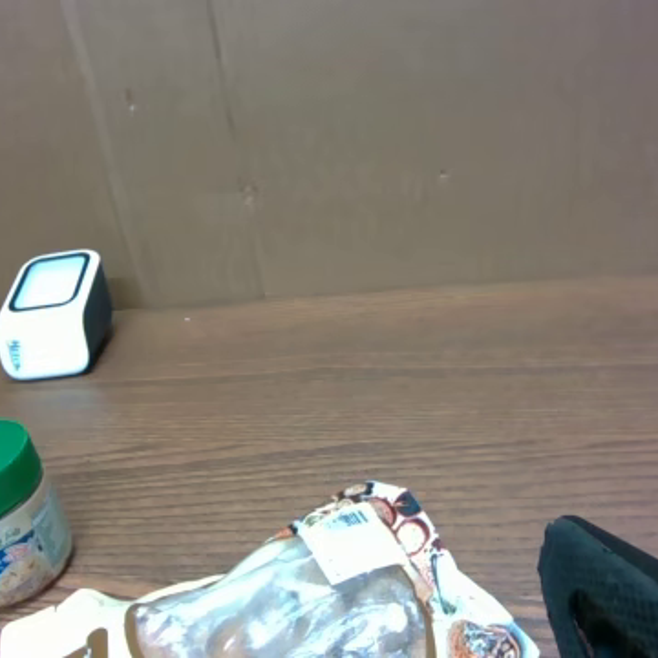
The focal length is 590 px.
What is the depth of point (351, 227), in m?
0.60
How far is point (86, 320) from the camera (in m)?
0.56
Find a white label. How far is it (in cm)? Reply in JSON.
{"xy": [351, 541], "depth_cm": 28.4}
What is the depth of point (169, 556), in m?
0.34
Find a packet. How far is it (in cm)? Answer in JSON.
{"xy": [351, 587], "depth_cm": 26.1}
